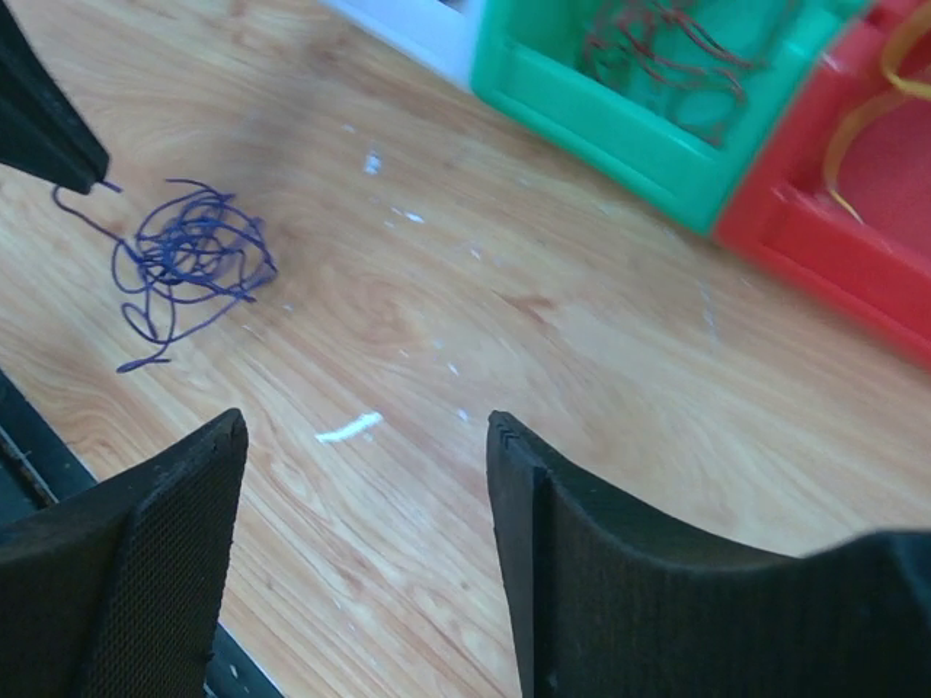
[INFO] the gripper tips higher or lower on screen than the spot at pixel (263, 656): Higher
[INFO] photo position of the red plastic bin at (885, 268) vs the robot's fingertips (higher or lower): Higher
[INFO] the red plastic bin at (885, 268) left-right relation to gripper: Right
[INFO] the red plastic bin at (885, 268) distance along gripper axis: 2.3 inches
